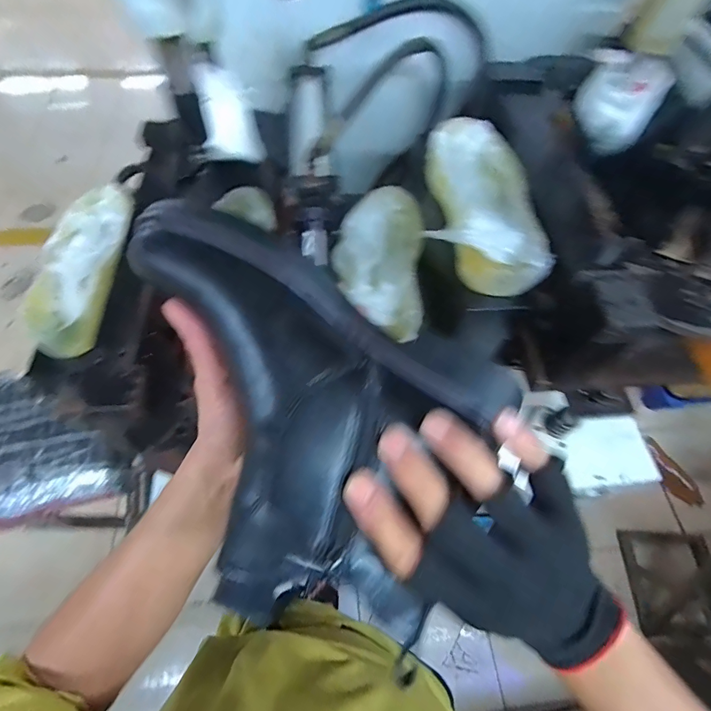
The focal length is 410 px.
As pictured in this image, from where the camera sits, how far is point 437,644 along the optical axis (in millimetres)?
1258

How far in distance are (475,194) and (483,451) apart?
462mm

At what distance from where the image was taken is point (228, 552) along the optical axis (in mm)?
199

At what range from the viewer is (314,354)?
21.6 centimetres

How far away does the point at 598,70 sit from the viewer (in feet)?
1.861

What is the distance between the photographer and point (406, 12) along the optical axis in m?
0.672

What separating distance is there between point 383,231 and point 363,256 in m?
0.067

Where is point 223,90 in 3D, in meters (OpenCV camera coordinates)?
(-0.164, -0.329, 0.505)

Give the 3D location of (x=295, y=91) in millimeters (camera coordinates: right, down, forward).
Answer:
(-95, -420, 648)

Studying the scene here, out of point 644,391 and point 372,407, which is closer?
point 372,407

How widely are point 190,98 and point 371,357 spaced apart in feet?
1.079

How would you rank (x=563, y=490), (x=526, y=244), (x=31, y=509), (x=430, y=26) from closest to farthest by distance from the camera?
1. (x=563, y=490)
2. (x=526, y=244)
3. (x=430, y=26)
4. (x=31, y=509)

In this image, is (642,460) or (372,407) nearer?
(372,407)

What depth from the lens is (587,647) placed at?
0.732 ft

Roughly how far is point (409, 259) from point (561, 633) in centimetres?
51.3

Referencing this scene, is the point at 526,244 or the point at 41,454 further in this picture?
the point at 41,454

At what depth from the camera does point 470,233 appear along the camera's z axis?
50.2cm

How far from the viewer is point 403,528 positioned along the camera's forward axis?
0.193 m

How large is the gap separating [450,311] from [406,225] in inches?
7.02

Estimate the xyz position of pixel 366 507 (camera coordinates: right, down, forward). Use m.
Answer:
(0.006, 0.074, 0.199)

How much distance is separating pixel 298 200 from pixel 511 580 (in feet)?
1.478

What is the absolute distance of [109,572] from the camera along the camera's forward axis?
1.022 feet

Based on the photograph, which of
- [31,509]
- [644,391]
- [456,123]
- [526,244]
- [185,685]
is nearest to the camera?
[185,685]
